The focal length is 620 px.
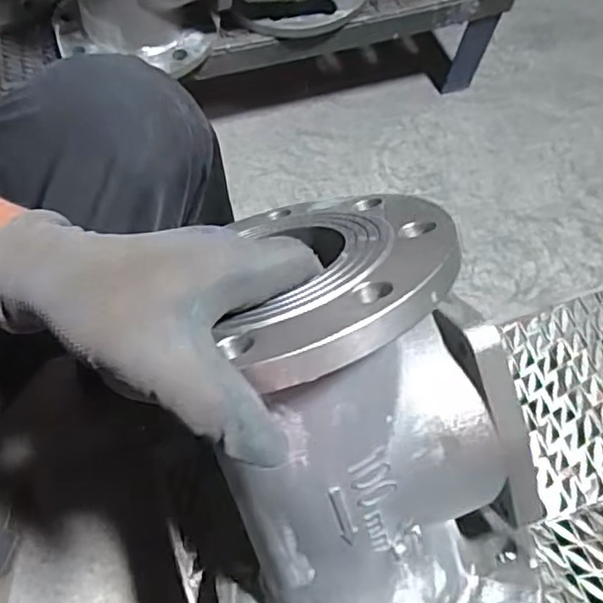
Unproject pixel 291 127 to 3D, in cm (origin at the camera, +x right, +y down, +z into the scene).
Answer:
(-1.8, -27.7, 97.8)

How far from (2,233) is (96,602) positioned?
1.817 ft

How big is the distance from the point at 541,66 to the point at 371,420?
3.021 ft

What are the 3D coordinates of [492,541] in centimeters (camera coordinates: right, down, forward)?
(12.1, 15.6, 45.8)

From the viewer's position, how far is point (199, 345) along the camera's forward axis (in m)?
0.267

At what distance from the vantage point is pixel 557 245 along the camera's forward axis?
92.8cm

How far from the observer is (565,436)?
616mm

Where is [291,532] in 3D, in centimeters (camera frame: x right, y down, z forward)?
(-0.8, 12.9, 37.5)

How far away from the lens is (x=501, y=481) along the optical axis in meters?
0.394

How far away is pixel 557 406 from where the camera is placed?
2.056ft

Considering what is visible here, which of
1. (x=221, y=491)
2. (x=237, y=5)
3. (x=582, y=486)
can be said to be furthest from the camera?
(x=237, y=5)

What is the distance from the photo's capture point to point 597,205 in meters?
0.963

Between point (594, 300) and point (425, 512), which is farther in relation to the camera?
point (594, 300)

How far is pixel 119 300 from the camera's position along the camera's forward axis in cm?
26.3

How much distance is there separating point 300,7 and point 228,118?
9.92 inches

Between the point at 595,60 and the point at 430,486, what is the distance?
96.2 cm

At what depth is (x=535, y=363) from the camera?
637 mm

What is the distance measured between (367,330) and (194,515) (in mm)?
342

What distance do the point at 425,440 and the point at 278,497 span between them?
0.285ft

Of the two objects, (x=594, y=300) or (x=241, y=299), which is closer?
(x=241, y=299)

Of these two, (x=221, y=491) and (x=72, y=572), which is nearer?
(x=221, y=491)

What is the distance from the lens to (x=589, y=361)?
2.110ft

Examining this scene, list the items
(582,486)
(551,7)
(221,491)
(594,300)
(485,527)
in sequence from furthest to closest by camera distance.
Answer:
1. (551,7)
2. (594,300)
3. (582,486)
4. (221,491)
5. (485,527)
